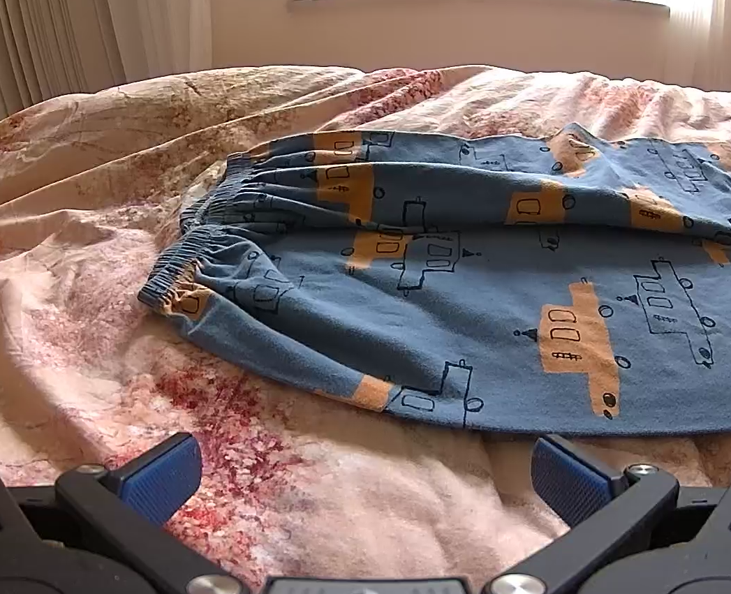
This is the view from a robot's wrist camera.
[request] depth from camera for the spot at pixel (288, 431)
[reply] 24.0 centimetres
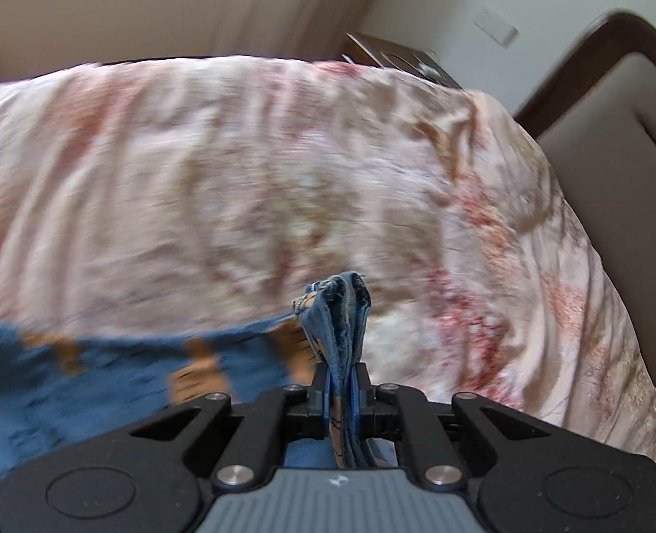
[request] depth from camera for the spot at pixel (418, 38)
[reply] 120.6 centimetres
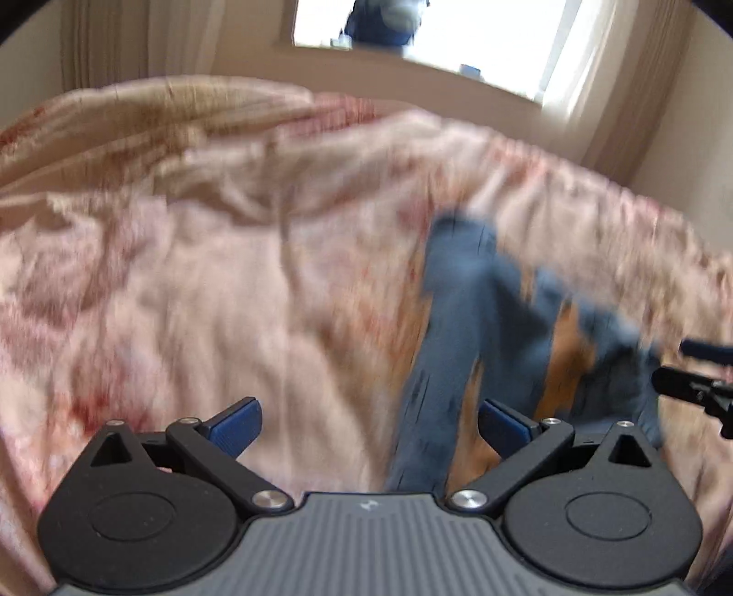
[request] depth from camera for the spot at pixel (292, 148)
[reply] 31.2 centimetres
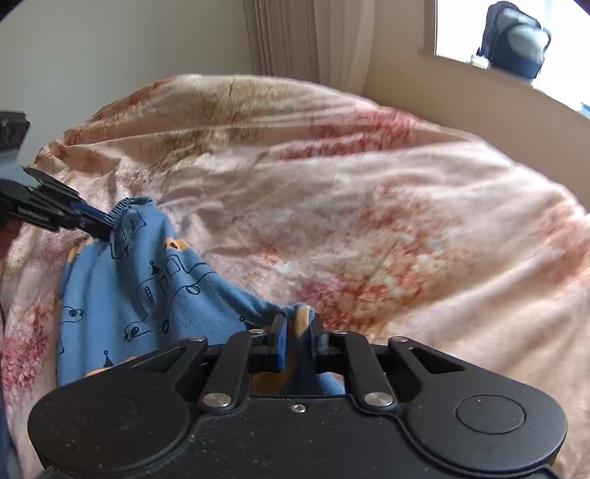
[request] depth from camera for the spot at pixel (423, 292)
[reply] 16.9 centimetres
